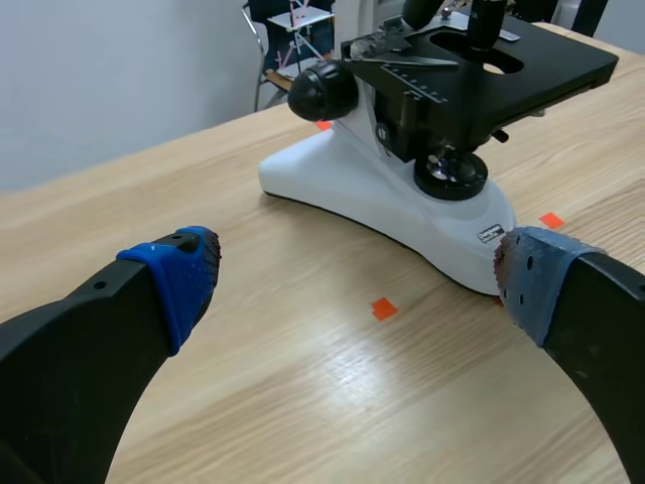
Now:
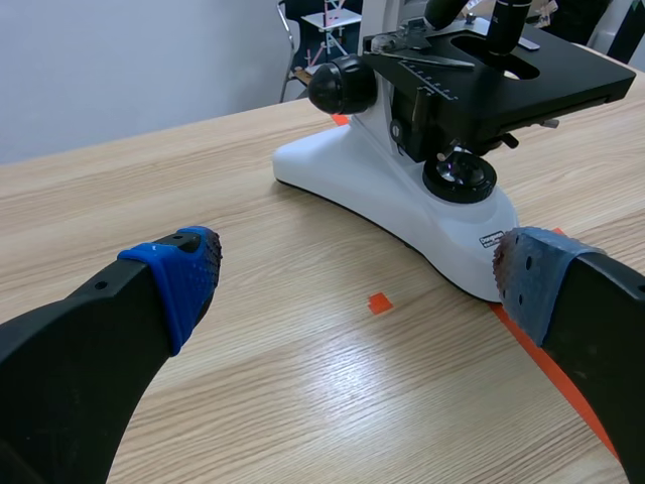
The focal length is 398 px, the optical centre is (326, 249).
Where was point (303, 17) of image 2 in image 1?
[270, 19]
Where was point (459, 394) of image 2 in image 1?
[474, 394]
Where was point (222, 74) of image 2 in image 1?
[193, 83]
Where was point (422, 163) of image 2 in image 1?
[411, 163]
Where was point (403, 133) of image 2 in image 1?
[390, 135]
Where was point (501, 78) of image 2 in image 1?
[485, 73]
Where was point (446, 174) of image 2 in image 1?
[438, 172]
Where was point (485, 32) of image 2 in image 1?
[463, 27]
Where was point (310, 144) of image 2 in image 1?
[296, 153]
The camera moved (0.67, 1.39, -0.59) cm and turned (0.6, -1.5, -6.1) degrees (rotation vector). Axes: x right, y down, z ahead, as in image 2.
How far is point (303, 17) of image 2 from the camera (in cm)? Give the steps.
Same point in image 1: (270, 19)
Lens distortion: small
Corrected for the turn = (270, 19) rotated by (-0.6, 1.5, 6.1) degrees = (305, 21)
Parallax in y = 21 − 17 = 4 px, too small to triangulate
Depth ≈ 126.3 cm
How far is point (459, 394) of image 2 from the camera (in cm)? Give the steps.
Same point in image 1: (474, 394)
Lens distortion: small
Corrected for the turn = (474, 394) rotated by (-0.6, 1.5, 6.1) degrees = (470, 416)
Parallax in y = 416 − 394 = 22 px
Pixels from centre = 416 − 249 = 167 px
Depth = (focal length × move down − pixels from centre × move ahead) / parallax = (398 × 1.39 − 167 × (-0.59)) / 22 = (553.22 − (-98.53)) / 22 = 651.75 / 22 = 29.6 cm
